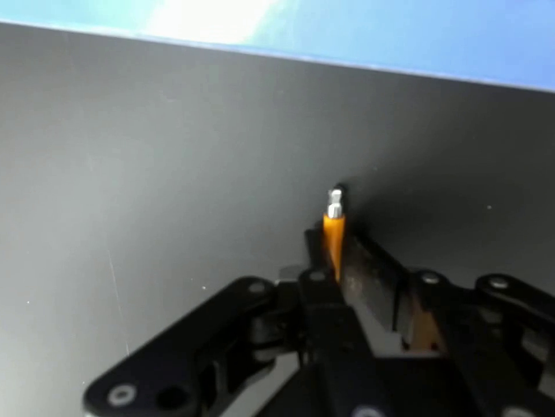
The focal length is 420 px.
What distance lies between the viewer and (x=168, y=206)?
7.43 inches

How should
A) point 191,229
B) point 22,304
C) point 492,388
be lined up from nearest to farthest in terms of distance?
point 492,388, point 191,229, point 22,304

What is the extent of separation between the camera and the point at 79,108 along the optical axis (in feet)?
0.576

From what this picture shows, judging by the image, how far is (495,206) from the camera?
149mm

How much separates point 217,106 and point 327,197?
0.055 meters

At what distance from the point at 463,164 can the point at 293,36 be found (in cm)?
8.1

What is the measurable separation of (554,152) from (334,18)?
0.090 metres

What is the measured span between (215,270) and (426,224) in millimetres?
97

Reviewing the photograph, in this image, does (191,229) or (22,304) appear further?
(22,304)

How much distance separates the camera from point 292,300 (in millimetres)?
123

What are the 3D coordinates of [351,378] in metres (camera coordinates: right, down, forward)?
(0.013, 0.031, 0.077)

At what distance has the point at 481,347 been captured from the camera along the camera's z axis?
3.54 inches

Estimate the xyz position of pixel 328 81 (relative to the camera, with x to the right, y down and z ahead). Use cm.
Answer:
(1.7, -4.3, 14.4)

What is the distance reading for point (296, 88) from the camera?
0.484ft

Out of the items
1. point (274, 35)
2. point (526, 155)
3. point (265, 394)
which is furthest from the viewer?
point (265, 394)

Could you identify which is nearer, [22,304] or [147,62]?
[147,62]

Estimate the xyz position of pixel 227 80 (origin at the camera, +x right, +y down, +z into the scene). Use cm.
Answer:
(-1.8, -4.6, 15.3)

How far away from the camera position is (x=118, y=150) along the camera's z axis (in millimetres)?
181

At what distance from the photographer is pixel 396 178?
0.154 m

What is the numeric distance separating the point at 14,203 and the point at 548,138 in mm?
235

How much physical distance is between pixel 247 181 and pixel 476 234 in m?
0.088

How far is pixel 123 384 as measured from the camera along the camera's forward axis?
8.3 cm
